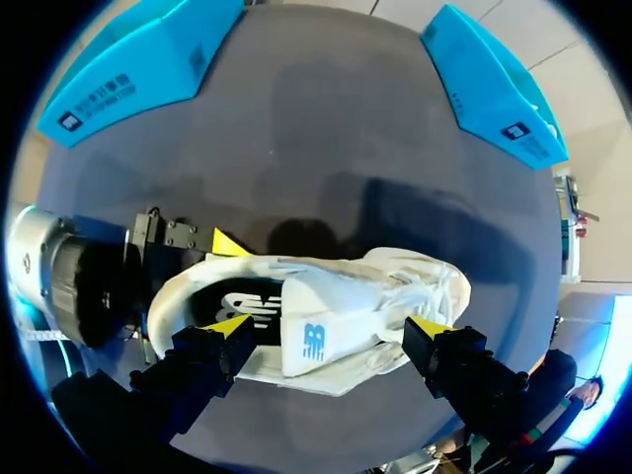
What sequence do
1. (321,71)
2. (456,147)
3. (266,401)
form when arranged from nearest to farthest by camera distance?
(266,401)
(321,71)
(456,147)

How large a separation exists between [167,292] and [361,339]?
121 mm

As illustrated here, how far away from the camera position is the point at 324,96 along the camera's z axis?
218 mm

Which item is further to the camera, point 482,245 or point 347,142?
point 482,245

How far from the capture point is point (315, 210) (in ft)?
0.692

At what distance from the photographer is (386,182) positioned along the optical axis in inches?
9.04

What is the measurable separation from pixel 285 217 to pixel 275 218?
0.011 m

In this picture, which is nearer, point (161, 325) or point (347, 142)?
point (161, 325)

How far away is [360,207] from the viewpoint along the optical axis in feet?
0.727

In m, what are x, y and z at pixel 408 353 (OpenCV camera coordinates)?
(0.042, 0.059, 0.094)

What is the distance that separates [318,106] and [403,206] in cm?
16.2

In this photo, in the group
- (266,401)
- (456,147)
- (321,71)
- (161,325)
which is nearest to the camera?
(161,325)

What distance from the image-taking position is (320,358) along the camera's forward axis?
0.357 ft

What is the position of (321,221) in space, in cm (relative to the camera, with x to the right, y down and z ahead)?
(-0.9, -2.2, 21.2)

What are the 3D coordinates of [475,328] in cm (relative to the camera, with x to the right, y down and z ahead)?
(24.0, 14.1, 26.0)

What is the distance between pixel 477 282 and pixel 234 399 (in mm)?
378

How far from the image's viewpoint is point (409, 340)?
95 mm

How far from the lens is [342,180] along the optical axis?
21.8cm

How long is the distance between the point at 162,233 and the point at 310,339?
14.0 cm

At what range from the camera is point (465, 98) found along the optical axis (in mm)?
231

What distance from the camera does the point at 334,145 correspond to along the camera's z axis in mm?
218

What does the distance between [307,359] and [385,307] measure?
59 millimetres

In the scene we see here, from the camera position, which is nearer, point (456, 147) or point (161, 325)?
point (161, 325)
